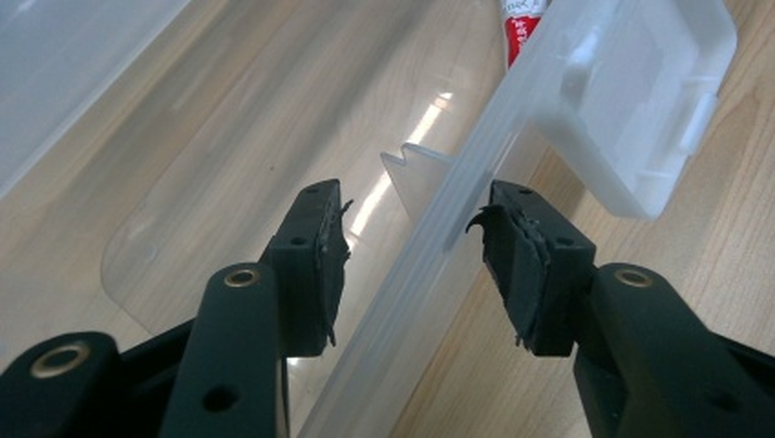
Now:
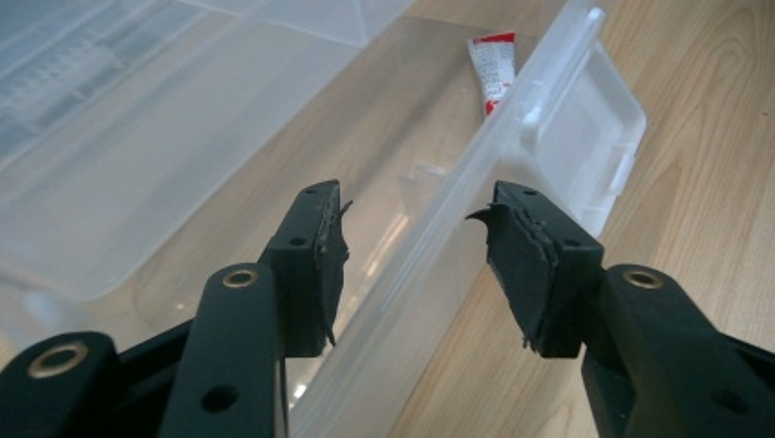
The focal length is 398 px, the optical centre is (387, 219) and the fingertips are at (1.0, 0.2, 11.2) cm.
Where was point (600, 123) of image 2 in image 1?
[666, 46]
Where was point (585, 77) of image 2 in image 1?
out of view
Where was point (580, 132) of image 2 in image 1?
[641, 65]
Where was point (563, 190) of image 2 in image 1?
[610, 150]
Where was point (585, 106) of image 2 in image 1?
[650, 24]
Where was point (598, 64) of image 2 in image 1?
out of view
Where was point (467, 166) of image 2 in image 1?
[478, 146]
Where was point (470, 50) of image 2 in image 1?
out of view
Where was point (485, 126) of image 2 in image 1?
[510, 72]
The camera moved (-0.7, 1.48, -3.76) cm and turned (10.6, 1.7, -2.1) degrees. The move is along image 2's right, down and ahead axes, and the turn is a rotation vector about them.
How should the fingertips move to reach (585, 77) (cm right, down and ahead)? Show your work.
In image 1: out of view, so can't triangulate
Depth ≈ 14.9 cm
Right of the camera = (x - centre x) * depth / focal length = (585 - 387) * 14.9 / 398 = 7.4 cm
Down from the camera = (y - centre y) * depth / focal length = (77 - 219) * 14.9 / 398 = -5.3 cm
Offset = (right, down, depth) - fingertips = (7.4, -5.3, 14.9) - (1.0, 0.2, 11.2) = (6.4, -5.5, 3.7) cm
Between the fingers? no
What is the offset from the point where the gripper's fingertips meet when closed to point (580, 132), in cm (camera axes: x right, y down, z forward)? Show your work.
In image 1: (641, 65)
Lens distortion: small
Without the rotation = (641, 65) rotated by (-10.6, -1.7, 2.1) degrees = (617, 155)
Disparity in x = 617 - 580 = 37 px
Pixels from centre = 617 - 387 = 230 px
Depth = (focal length * move right - pixels from centre * move ahead) / disparity = (398 * (-0.7) - 230 * (-3.76)) / 37 = (-278.6 - (-864.8)) / 37 = 586.2 / 37 = 15.8 cm
Right of the camera = (x - centre x) * depth / focal length = (580 - 387) * 15.8 / 398 = 7.7 cm
Down from the camera = (y - centre y) * depth / focal length = (132 - 219) * 15.8 / 398 = -3.5 cm
Offset = (right, down, depth) - fingertips = (7.7, -3.5, 15.8) - (1.0, 0.2, 11.2) = (6.7, -3.7, 4.6) cm
Between the fingers? no
